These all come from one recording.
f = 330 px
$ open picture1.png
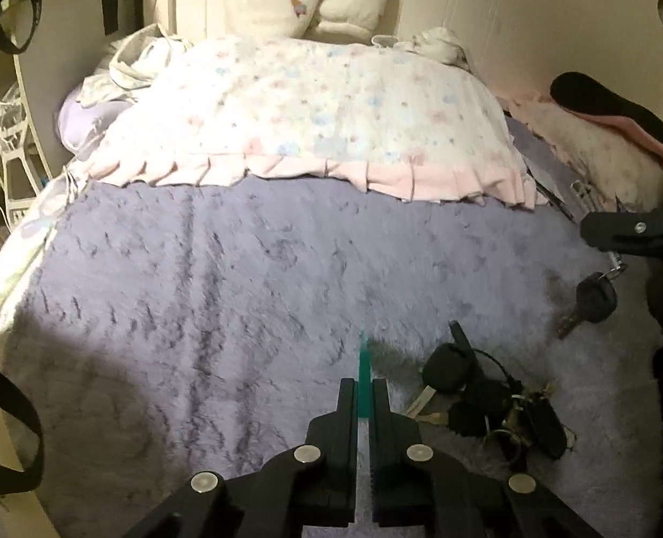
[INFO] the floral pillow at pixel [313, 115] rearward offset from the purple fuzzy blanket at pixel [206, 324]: 14.8 cm
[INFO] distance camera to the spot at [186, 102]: 38.2 cm
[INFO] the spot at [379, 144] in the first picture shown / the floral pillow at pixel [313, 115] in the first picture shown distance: 9.5 cm
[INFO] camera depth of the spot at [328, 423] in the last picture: 8.6 cm
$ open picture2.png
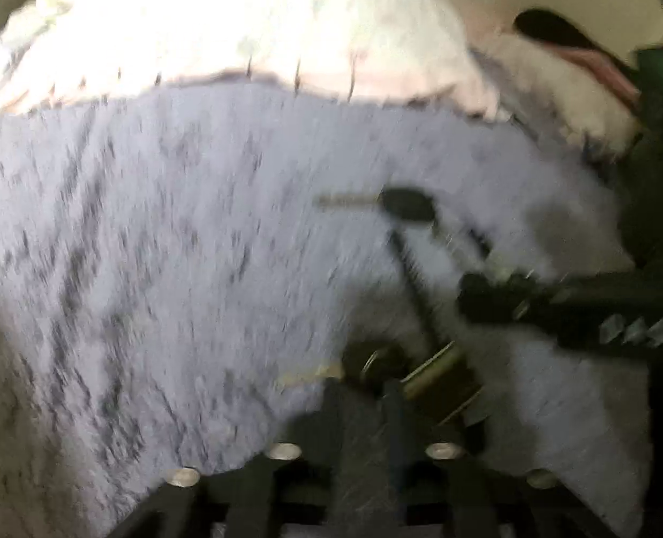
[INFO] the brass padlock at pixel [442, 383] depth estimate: 13.6 cm
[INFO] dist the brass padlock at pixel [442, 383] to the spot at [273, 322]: 8.3 cm
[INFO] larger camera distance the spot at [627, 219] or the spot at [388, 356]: the spot at [627, 219]
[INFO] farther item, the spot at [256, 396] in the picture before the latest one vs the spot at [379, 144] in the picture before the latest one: the spot at [379, 144] in the picture before the latest one
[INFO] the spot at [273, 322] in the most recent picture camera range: 15.1 cm
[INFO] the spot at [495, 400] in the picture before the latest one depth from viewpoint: 18.9 cm
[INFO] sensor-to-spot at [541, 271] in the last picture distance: 20.7 cm
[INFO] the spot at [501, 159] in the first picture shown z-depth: 35.2 cm
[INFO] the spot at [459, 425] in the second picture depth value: 13.7 cm
